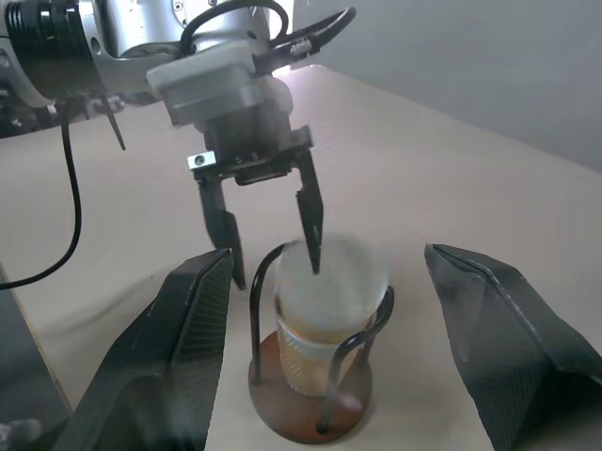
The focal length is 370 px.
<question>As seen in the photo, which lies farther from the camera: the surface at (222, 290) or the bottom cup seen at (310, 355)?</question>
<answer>the bottom cup seen at (310, 355)</answer>
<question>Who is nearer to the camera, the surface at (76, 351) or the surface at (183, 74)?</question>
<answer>the surface at (183, 74)</answer>
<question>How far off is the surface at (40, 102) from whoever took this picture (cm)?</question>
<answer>24.3 centimetres</answer>
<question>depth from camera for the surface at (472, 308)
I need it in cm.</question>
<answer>7.7 centimetres</answer>
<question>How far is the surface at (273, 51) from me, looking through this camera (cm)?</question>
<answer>17.2 centimetres</answer>
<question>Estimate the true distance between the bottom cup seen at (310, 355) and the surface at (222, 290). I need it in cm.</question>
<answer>17.0 centimetres</answer>
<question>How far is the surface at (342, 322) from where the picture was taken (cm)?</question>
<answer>21.6 centimetres</answer>
